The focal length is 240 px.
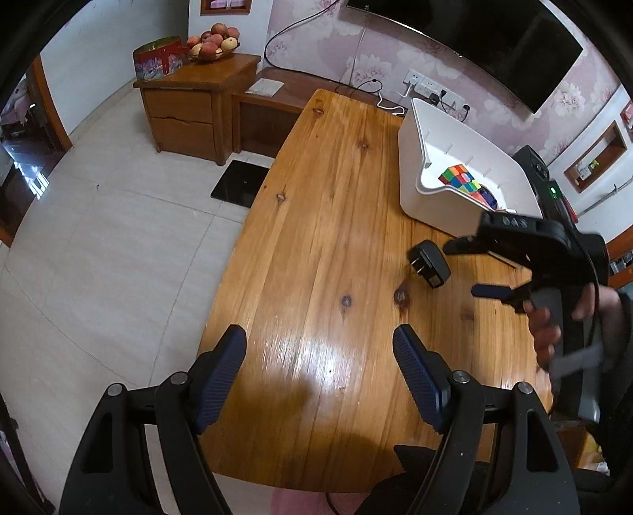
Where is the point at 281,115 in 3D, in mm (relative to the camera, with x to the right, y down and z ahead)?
(-153, -642, 897)

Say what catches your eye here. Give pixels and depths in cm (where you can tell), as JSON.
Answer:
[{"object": "fruit bowl", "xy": [213, 43]}, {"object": "wooden cabinet", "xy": [197, 103], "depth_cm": 74.3}, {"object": "bin", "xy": [447, 194], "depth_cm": 25.5}, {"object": "black scale", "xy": [239, 182], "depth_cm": 105.1}, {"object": "TV", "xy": [494, 43]}]

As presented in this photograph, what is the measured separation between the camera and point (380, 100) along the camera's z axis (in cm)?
101.1

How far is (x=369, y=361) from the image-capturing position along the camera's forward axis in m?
0.232

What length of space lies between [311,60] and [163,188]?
38.58 inches

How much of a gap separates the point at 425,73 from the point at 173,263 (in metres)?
1.448

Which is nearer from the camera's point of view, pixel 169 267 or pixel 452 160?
pixel 452 160

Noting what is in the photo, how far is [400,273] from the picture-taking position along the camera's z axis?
0.924 ft

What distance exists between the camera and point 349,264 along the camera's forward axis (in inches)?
10.66

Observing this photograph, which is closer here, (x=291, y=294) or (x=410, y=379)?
(x=410, y=379)

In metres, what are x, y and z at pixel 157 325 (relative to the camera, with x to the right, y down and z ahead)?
(-0.598, 0.227, 0.745)

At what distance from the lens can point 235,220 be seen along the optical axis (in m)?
0.978

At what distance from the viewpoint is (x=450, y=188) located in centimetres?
24.5

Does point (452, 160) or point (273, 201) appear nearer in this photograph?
point (273, 201)

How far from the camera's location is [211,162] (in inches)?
42.02

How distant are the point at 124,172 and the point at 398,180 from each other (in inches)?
53.74

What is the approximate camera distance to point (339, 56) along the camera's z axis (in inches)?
34.19

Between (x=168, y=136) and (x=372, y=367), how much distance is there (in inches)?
51.09
